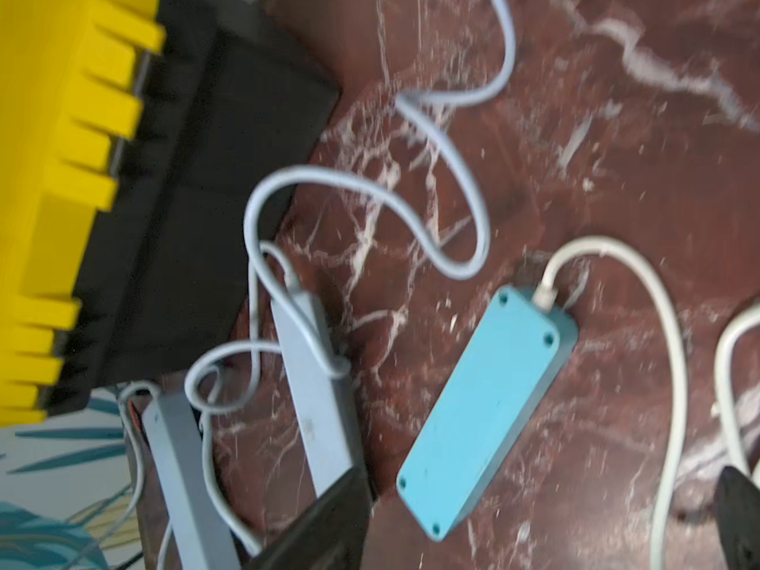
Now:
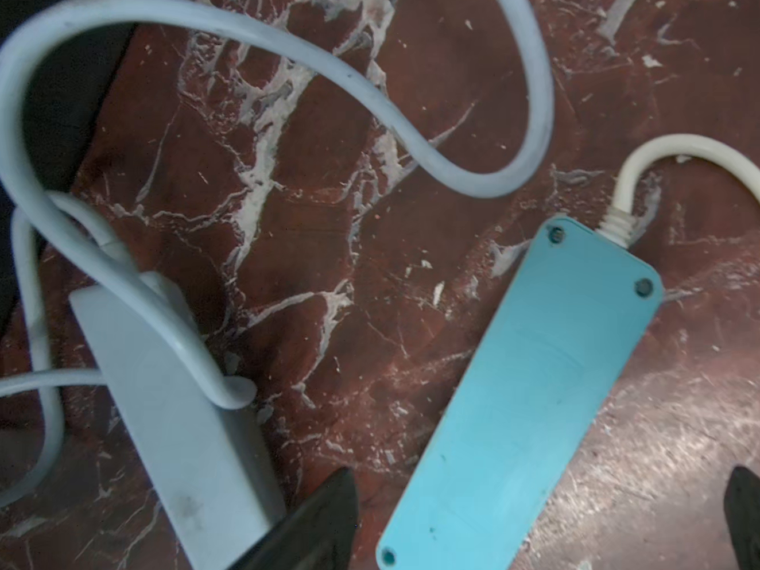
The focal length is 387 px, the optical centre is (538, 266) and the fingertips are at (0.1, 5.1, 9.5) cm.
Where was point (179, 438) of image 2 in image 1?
[309, 389]
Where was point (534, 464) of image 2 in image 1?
[481, 446]
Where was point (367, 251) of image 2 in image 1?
[417, 290]
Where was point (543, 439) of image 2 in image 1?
[487, 432]
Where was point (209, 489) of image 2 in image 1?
[320, 419]
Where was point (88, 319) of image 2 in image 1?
[276, 315]
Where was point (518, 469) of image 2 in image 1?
[471, 448]
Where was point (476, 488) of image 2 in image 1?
[450, 452]
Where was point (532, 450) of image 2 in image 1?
[480, 438]
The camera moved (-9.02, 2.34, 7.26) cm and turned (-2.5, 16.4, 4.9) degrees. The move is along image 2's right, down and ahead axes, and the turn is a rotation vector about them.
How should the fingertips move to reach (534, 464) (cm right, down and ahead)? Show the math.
Match in image 1: (481, 446)
Lens distortion: small
Corrected for the turn = (481, 446) rotated by (2.5, -16.4, -4.9) degrees = (379, 449)
Shift in x = 379 - 534 = -155 px
Pixels from centre = 379 - 538 = -159 px
Depth = (focal length × move right - pixels from centre × move ahead) / shift = (387 × (-9.02) - (-159) × 7.26) / (-155) = (-3490.74 - (-1154.34)) / (-155) = -2336.4 / (-155) = 15.1 cm
Right of the camera ≈ -0.1 cm
Down from the camera ≈ 7.2 cm
Offset = (right, down, depth) - fingertips = (-0.1, 7.2, 15.1) - (0.1, 5.1, 9.5) = (-0.2, 2.1, 5.6) cm
If I closed now, would that point be between the fingertips? no
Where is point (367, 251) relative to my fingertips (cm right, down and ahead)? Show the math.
Match in image 1: (417, 290)
Lens distortion: small
Corrected for the turn = (417, 290) rotated by (2.5, -16.4, -4.9) degrees = (282, 292)
Shift in x = 282 - 367 = -85 px
Pixels from centre = 282 - 538 = -256 px
Depth = (focal length × move right - pixels from centre × move ahead) / shift = (387 × (-9.02) - (-256) × 7.26) / (-85) = (-3490.74 - (-1858.56)) / (-85) = -1632.18 / (-85) = 19.2 cm
Right of the camera = (x - centre x) × depth / focal length = (367 - 538) × 19.2 / 387 = -8.5 cm
Down from the camera = (y - centre y) × depth / focal length = (251 - 266) × 19.2 / 387 = -0.7 cm
Offset = (right, down, depth) - fingertips = (-8.5, -0.7, 19.2) - (0.1, 5.1, 9.5) = (-8.6, -5.8, 9.7) cm
If I closed now, would that point be between the fingertips? no
